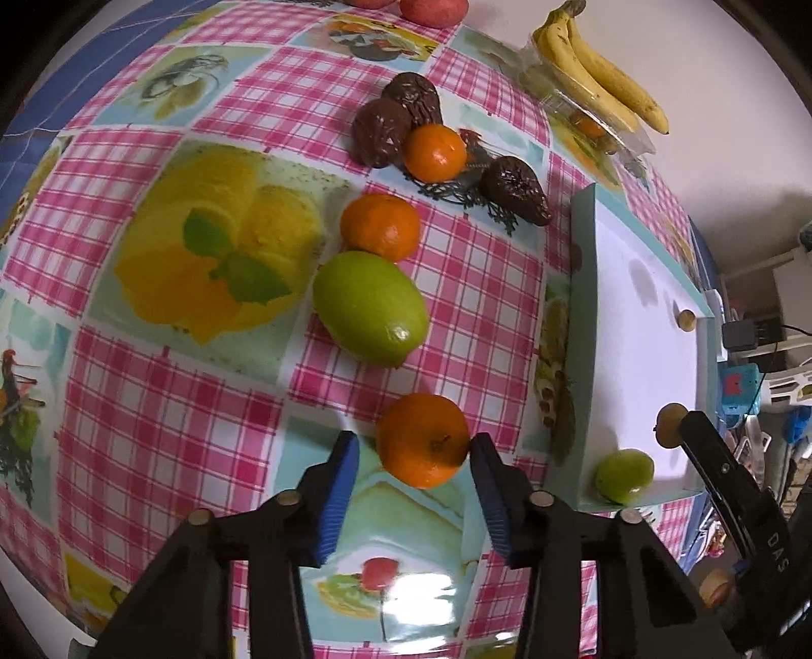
The orange @ (421,435) is roughly 1.5 inches across.
In this image, the depth of the green apple @ (624,472) is roughly 6.1 inches.
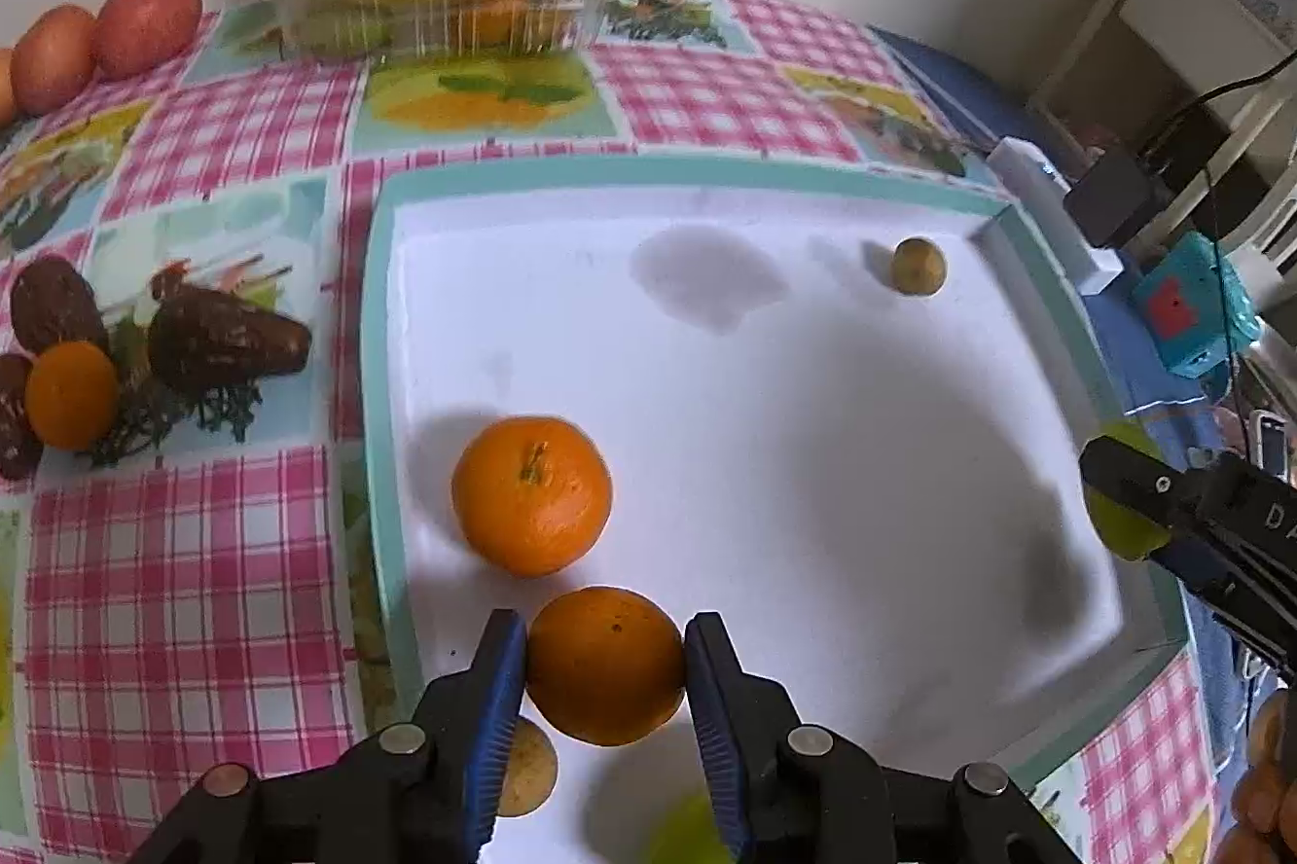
The small orange @ (530,484) is roughly 1.5 inches across.
In this image, the depth of the small orange @ (530,484) is roughly 5.3 inches.
